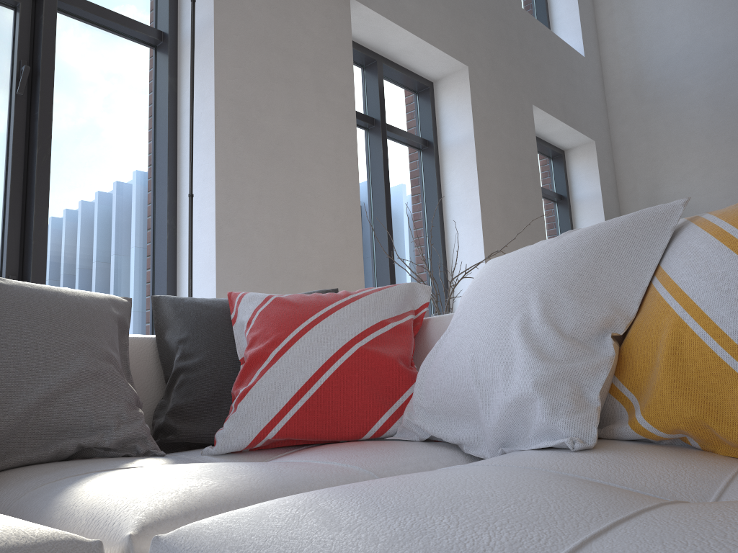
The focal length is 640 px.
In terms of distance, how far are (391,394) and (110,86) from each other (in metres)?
2.61

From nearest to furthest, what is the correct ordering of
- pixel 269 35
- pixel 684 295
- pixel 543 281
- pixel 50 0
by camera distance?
pixel 684 295
pixel 543 281
pixel 50 0
pixel 269 35

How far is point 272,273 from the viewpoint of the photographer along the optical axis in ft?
10.5

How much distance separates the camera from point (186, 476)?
860mm

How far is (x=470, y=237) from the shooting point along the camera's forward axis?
188 inches

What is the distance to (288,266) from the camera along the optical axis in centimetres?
328

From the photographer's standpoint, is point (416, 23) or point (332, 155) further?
point (416, 23)

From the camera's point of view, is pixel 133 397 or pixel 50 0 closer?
pixel 133 397

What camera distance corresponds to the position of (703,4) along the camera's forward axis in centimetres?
645

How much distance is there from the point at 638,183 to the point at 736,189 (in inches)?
37.1

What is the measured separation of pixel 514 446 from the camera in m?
1.03

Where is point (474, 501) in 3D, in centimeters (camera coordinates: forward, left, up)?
(57, -9, -20)

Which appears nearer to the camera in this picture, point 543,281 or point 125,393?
point 543,281

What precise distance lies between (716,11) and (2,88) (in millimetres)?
6438

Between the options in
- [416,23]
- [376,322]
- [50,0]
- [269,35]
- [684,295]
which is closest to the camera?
[684,295]

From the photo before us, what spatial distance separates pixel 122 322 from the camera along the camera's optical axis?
1.54 metres

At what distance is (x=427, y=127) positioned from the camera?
5.11m

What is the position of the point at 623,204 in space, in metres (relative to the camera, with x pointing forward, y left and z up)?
(6.81, -2.71, 0.77)

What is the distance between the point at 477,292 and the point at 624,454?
454 millimetres

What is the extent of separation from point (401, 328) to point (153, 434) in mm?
628

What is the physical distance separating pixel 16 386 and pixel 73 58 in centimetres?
243

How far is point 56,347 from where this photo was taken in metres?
1.27

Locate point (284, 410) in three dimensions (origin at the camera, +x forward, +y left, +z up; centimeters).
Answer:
(132, 17, -28)
